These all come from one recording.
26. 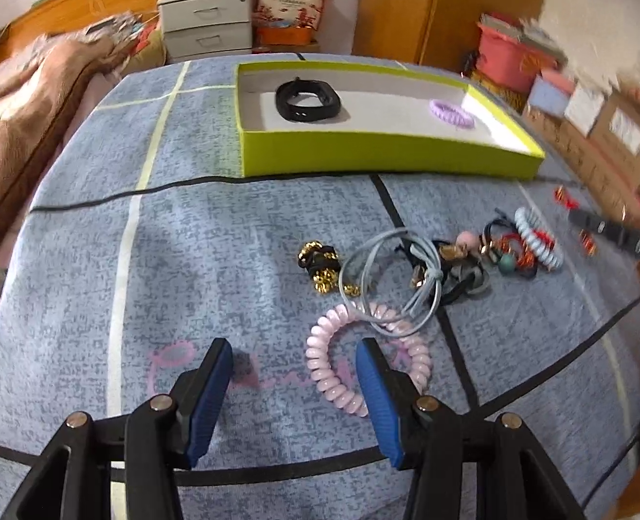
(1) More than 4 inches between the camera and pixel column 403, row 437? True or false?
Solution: False
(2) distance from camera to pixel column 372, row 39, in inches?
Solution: 47.5 inches
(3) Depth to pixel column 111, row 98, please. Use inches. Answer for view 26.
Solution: 9.8 inches
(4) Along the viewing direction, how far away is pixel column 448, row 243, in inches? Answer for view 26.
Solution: 6.3 inches
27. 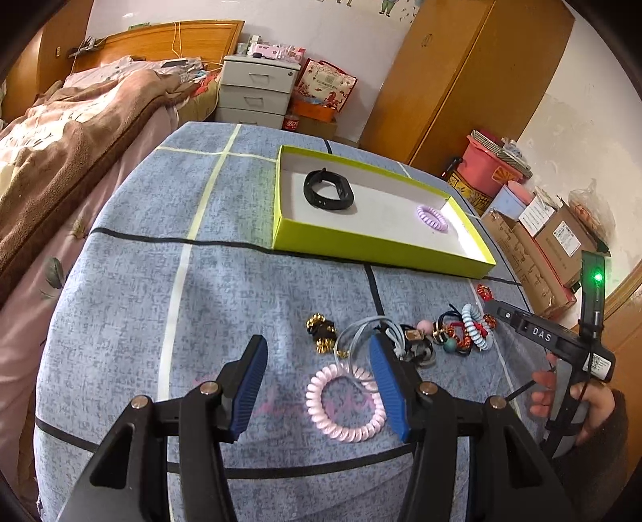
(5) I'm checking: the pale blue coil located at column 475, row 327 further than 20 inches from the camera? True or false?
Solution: False
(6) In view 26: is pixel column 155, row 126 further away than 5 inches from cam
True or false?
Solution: True
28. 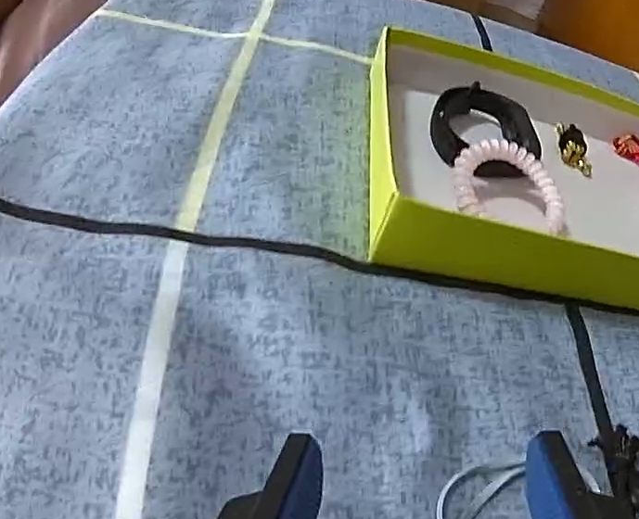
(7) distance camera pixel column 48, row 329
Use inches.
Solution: 6.5 inches
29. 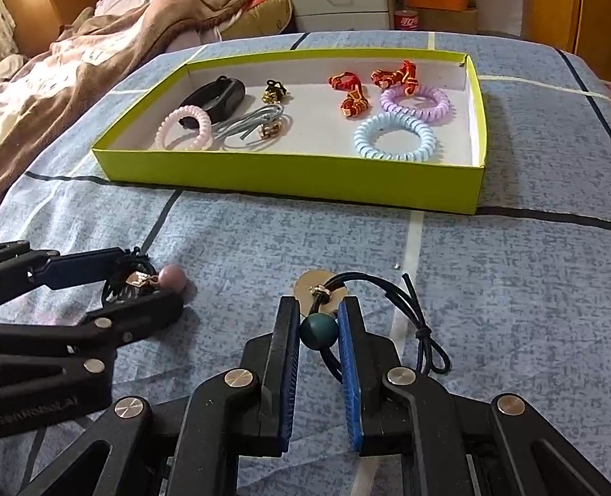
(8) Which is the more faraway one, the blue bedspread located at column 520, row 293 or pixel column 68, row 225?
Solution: Pixel column 68, row 225
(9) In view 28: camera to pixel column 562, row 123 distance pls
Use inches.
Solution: 12.6 inches
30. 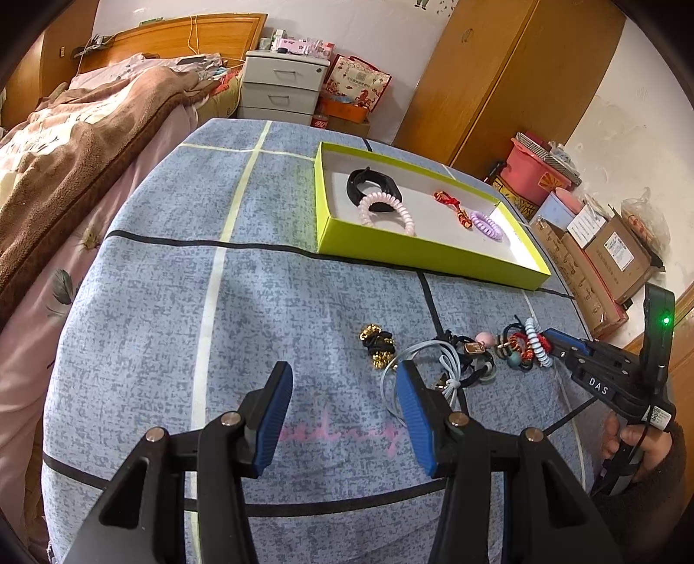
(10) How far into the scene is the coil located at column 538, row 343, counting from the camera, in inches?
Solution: 7.5 inches
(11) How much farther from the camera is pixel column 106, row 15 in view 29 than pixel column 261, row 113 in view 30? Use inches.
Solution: 13.2 inches
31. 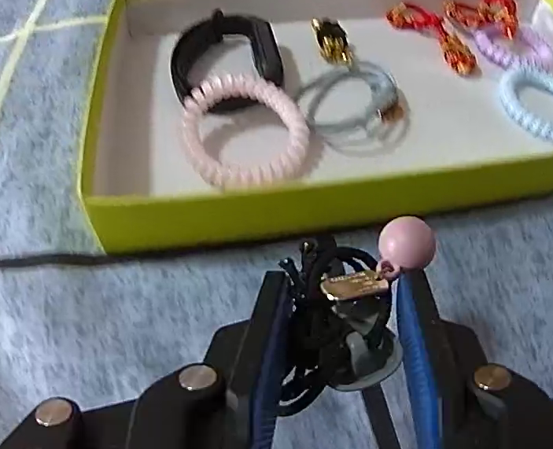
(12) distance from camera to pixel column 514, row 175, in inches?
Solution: 7.0 inches
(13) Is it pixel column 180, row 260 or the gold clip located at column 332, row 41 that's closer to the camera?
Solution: Pixel column 180, row 260
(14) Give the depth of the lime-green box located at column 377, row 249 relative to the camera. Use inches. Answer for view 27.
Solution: 8.3 inches
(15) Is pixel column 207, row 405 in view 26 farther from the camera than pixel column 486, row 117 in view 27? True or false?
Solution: False
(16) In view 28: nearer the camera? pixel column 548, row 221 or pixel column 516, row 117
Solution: Pixel column 548, row 221
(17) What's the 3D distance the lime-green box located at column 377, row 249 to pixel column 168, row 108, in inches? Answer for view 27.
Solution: 34.6 inches
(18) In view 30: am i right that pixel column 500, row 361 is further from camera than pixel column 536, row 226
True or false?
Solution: False
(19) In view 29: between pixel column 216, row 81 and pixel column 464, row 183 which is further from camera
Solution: Pixel column 216, row 81
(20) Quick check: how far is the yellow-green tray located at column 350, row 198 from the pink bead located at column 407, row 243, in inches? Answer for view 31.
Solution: 2.1 inches
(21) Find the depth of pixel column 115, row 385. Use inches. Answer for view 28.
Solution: 6.2 inches
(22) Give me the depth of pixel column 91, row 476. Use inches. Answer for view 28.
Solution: 5.5 inches
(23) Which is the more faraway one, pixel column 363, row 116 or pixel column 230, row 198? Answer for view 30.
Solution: Pixel column 363, row 116
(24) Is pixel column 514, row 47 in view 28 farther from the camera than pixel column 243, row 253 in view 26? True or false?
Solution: True
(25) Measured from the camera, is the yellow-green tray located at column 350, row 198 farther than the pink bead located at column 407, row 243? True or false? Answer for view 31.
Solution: True
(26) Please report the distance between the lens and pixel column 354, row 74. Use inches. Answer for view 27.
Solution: 50.2 inches
